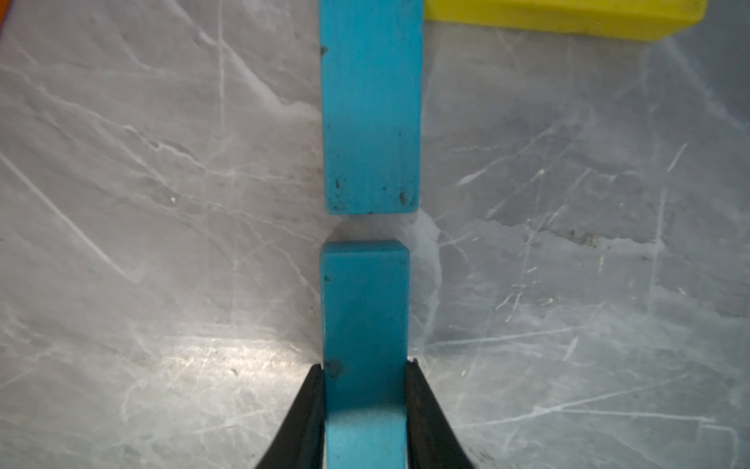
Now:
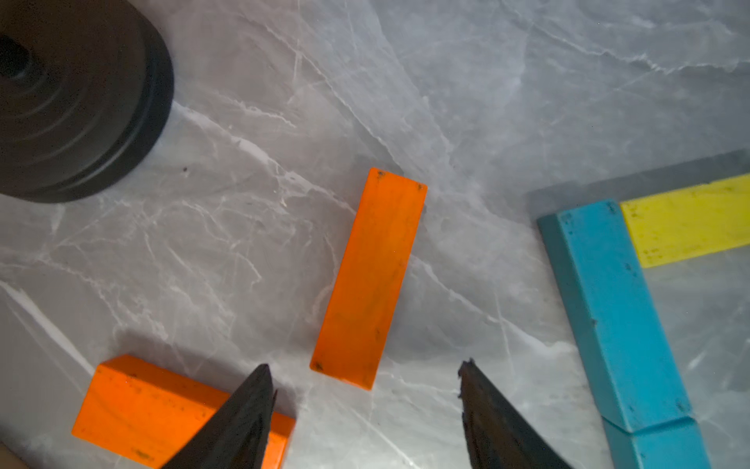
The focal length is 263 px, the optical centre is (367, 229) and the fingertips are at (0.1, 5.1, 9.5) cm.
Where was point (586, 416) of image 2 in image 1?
[310, 206]
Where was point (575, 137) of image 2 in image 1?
out of view
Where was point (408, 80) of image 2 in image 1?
out of view
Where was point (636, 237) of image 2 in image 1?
out of view
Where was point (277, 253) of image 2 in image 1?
out of view
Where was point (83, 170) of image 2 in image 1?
out of view
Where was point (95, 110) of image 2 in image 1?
out of view
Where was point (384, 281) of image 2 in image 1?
out of view
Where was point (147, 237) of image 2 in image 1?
out of view
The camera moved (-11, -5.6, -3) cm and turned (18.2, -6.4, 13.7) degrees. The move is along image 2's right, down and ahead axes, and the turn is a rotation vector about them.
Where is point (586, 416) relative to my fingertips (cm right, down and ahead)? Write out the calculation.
In image 1: (310, 206)
Lens distortion: small
With the camera's turn undone = (310, 206) rotated by (-18.2, 6.4, -13.7) degrees = (345, 301)
Shift in x = 345 - 586 = -241 px
Pixels from centre = 345 - 367 = -22 px
Depth = (focal length * move right - pixels from centre * move ahead) / shift = (263 * (-11) - (-22) * (-3)) / (-241) = (-2893 - 66) / (-241) = -2959 / (-241) = 12.3 cm
Right of the camera: about 10.3 cm
Down from the camera: about 8.2 cm
Offset = (right, down, depth) - fingertips = (10.3, 8.2, 12.3) - (0.1, 5.1, 9.5) = (10.2, 3.1, 2.8) cm
Between the fingers? no
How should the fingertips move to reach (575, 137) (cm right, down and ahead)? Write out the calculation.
In image 1: out of view, so can't triangulate
Estimated depth: about 14.1 cm
Right of the camera: about 11.2 cm
Down from the camera: about -4.6 cm
Offset = (right, down, depth) - fingertips = (11.2, -4.6, 14.1) - (0.1, 5.1, 9.5) = (11.1, -9.7, 4.6) cm
Between the fingers? no
